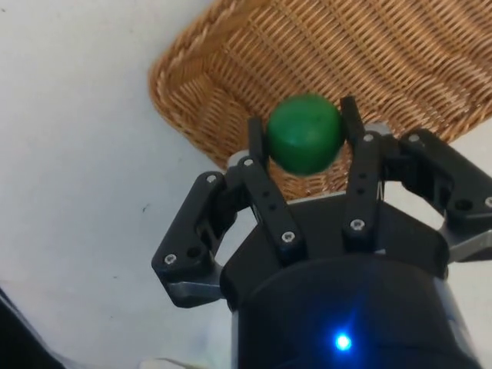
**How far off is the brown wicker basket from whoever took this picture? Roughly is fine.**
The brown wicker basket sits 15 inches from the camera.

